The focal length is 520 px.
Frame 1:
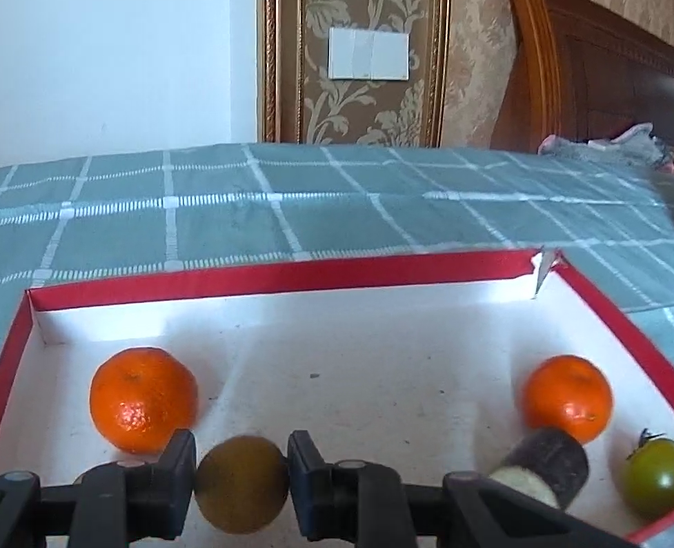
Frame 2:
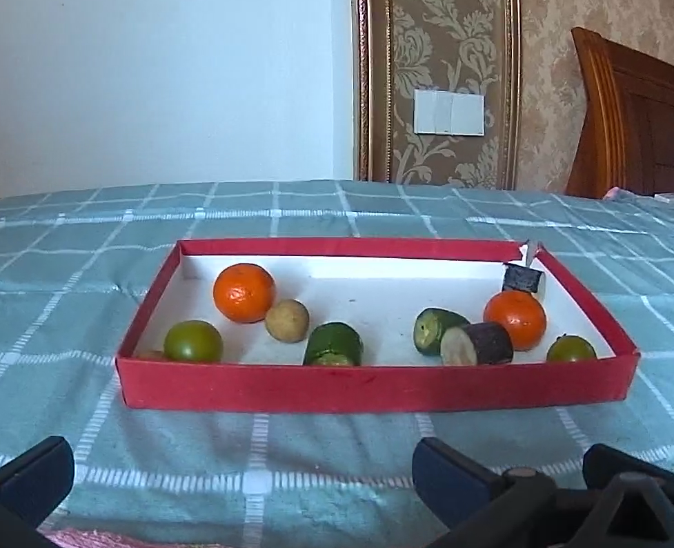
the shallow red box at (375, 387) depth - 26.5 centimetres.
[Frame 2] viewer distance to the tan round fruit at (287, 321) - 32.3 centimetres.
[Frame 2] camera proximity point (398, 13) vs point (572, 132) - Point (398, 13).
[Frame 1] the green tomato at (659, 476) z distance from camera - 17.3 centimetres.
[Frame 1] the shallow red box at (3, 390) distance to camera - 17.6 centimetres.
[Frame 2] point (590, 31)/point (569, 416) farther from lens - Point (590, 31).
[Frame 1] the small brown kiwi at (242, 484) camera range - 12.2 centimetres.
